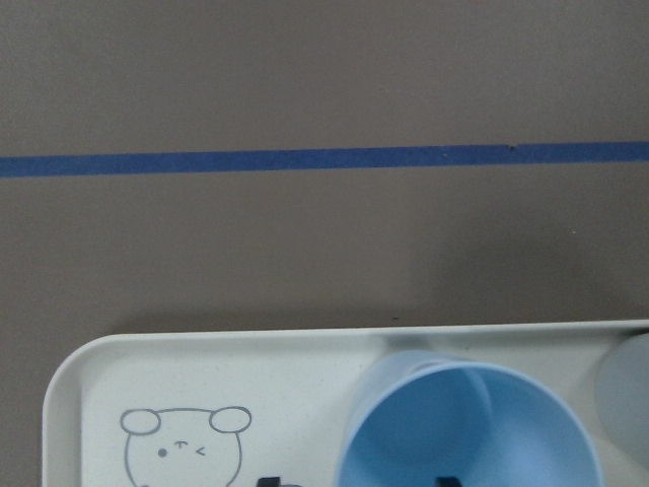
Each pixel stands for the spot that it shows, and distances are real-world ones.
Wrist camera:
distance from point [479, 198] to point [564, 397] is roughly 0.099m
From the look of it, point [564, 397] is 0.214m from the camera.
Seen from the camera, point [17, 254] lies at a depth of 0.223m.
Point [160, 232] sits 0.224m from the camera.
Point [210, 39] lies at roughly 0.231m from the camera.
